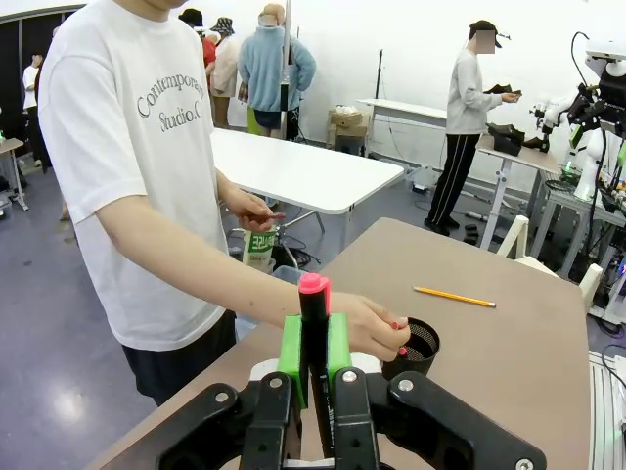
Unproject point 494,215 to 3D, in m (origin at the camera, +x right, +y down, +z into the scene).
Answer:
(1.264, -0.189, 2.267)

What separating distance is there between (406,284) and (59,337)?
1.956 metres

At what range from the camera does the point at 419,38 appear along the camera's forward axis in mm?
3478

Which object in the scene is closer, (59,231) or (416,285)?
(416,285)

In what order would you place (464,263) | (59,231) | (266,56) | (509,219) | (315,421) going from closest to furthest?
1. (315,421)
2. (464,263)
3. (266,56)
4. (59,231)
5. (509,219)

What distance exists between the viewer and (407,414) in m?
0.096

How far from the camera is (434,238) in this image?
91.8 cm

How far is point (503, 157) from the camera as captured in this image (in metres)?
1.964

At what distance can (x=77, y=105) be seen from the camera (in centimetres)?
35.6

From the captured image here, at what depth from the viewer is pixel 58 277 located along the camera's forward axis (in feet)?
6.806

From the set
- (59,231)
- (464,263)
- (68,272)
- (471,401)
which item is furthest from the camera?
(59,231)

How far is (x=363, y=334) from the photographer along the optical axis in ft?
1.295

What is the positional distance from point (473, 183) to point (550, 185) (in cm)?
193.0

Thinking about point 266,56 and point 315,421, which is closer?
point 315,421

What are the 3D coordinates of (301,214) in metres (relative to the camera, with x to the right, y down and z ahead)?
(-0.099, -0.225, 2.858)

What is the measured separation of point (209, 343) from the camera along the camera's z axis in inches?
29.99

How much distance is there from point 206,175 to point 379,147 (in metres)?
3.918

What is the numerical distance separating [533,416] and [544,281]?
444 millimetres

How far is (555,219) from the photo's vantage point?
2.612 meters

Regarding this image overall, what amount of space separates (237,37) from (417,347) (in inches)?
153.09

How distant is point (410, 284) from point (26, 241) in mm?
3251

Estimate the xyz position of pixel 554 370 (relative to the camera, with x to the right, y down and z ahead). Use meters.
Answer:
(0.439, 0.233, 0.515)
